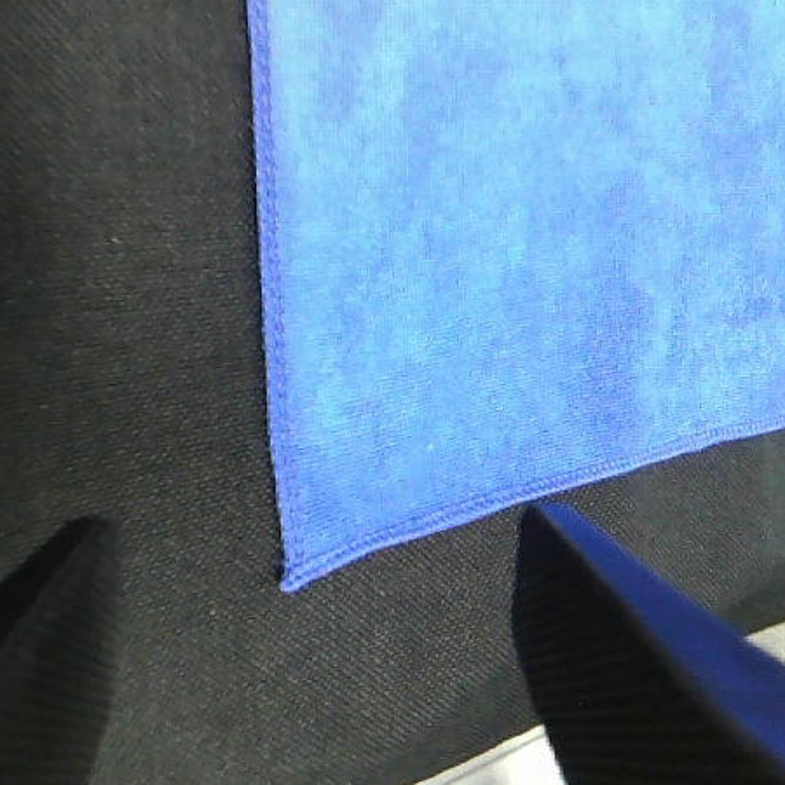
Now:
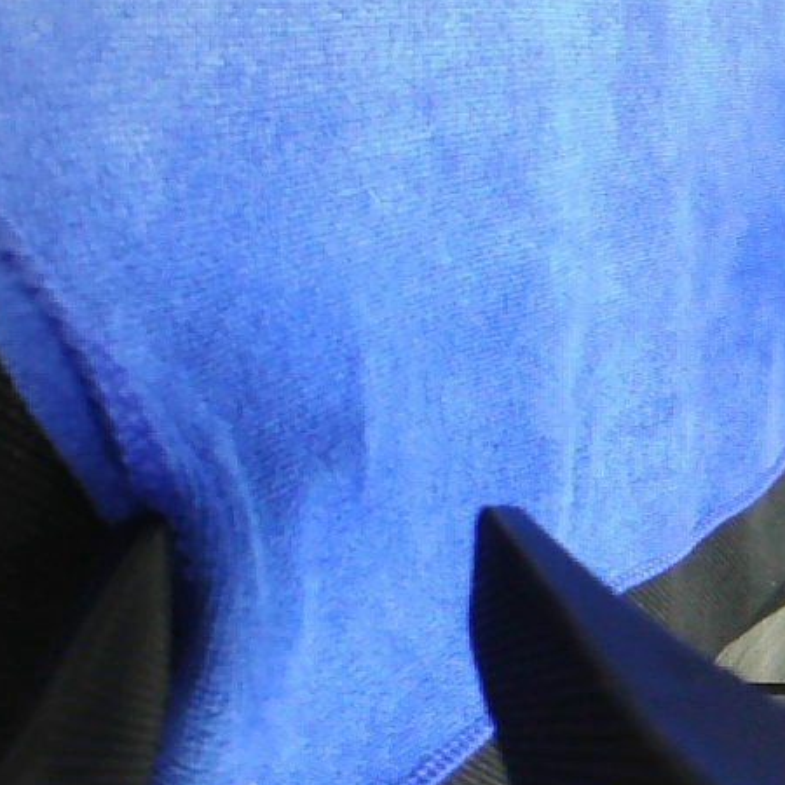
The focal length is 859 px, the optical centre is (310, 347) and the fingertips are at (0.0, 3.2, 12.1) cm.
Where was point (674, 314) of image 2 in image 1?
[762, 237]
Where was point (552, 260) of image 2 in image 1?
[647, 171]
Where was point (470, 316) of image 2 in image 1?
[586, 197]
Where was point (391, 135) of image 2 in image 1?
[536, 75]
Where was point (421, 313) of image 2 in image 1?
[552, 187]
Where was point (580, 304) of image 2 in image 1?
[674, 208]
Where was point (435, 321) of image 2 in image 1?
[563, 196]
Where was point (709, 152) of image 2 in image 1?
out of view
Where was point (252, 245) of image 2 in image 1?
[448, 125]
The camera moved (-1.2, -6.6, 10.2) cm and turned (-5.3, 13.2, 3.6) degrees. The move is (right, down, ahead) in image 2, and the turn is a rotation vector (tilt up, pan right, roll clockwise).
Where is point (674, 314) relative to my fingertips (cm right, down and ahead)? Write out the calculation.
Match in image 1: (762, 237)
Lens distortion: small
Without the rotation = (762, 237) rotated by (5.3, -13.2, -3.6) degrees = (529, 147)
Disparity in y = 147 - 314 = -167 px
Pixels from centre = 147 - 347 = -200 px
Depth = (focal length · move down - pixels from centre · move ahead) / disparity = (859 · (-6.6) - (-200) · 10.2) / (-167) = (-5669.4 - (-2040)) / (-167) = -3629.4 / (-167) = 21.7 cm
Right of the camera = (x - centre x) · depth / focal length = (674 - 310) · 21.7 / 859 = 9.2 cm
Down from the camera = (y - centre y) · depth / focal length = (314 - 347) · 21.7 / 859 = -0.8 cm
Offset = (right, down, depth) - fingertips = (9.2, -0.8, 21.7) - (0.0, 3.2, 12.1) = (9.2, -4.0, 9.6) cm
Is that point where the fingertips would close? no
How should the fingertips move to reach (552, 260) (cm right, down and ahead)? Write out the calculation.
Match in image 1: (647, 171)
Lens distortion: small
Without the rotation = (647, 171) rotated by (5.3, -13.2, -3.6) degrees = (426, 85)
Disparity in y = 85 - 260 = -175 px
Pixels from centre = 85 - 347 = -262 px
Depth = (focal length · move down - pixels from centre · move ahead) / disparity = (859 · (-6.6) - (-262) · 10.2) / (-175) = (-5669.4 - (-2672.4)) / (-175) = -2997 / (-175) = 17.1 cm
Right of the camera = (x - centre x) · depth / focal length = (552 - 310) · 17.1 / 859 = 4.8 cm
Down from the camera = (y - centre y) · depth / focal length = (260 - 347) · 17.1 / 859 = -1.7 cm
Offset = (right, down, depth) - fingertips = (4.8, -1.7, 17.1) - (0.0, 3.2, 12.1) = (4.8, -4.9, 5.0) cm
Is that point where the fingertips would close? no
